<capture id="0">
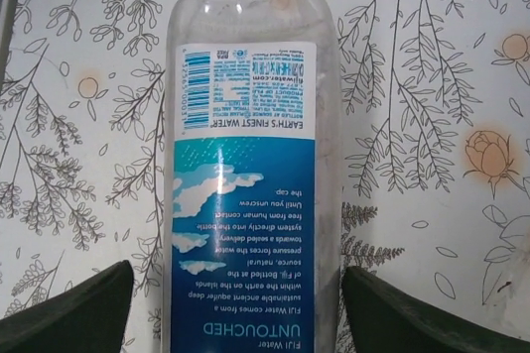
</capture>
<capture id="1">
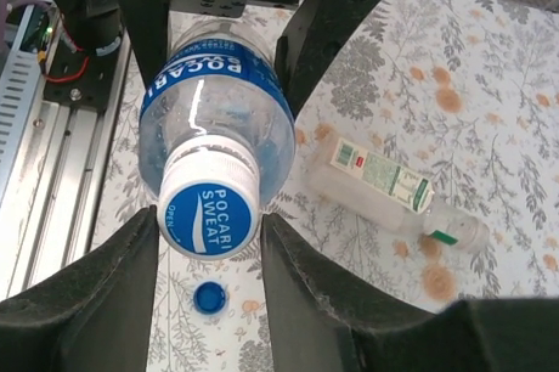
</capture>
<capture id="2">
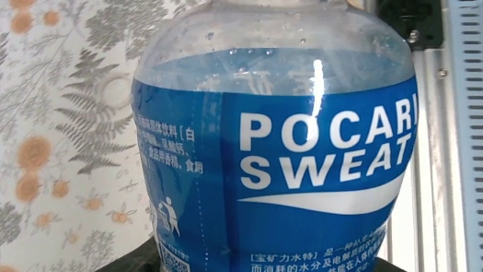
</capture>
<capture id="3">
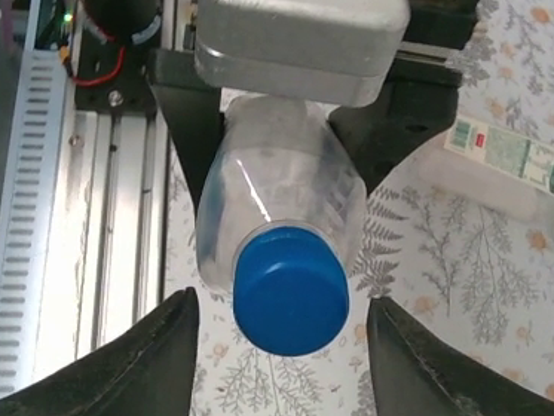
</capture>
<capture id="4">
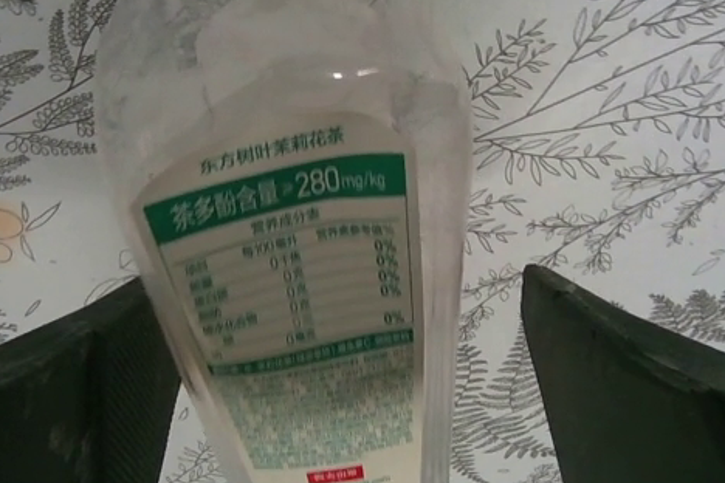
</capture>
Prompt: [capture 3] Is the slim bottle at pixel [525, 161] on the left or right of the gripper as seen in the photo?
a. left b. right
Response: b. right

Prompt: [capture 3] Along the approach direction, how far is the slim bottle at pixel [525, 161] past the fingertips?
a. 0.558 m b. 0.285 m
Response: b. 0.285 m

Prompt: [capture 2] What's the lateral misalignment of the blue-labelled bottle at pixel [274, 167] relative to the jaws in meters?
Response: 0.003 m to the right

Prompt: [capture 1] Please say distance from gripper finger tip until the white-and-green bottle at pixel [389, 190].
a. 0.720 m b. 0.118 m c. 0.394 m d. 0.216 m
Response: c. 0.394 m

